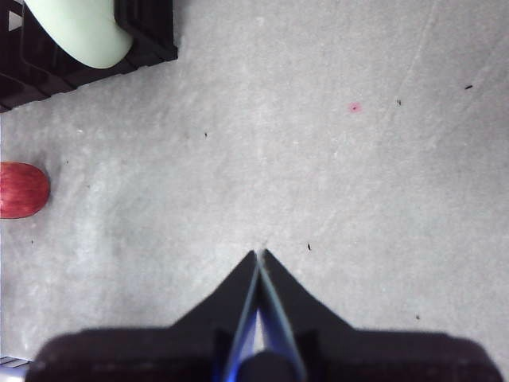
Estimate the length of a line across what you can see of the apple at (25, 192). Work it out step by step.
Real size ≈ 6.9 cm
Edges: (25, 163), (25, 217)
Apparent size = 217 − 163 = 54 px
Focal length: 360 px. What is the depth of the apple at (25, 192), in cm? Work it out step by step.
Depth = focal length × real size / apparent size = 360 × 6.9 / 54 = 46.0 cm
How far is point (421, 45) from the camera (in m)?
0.307
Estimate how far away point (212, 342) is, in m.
0.055
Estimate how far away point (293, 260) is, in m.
0.337
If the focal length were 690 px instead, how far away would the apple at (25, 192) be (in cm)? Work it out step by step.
Depth = focal length × real size / apparent size = 690 × 6.9 / 54 = 88.2 cm
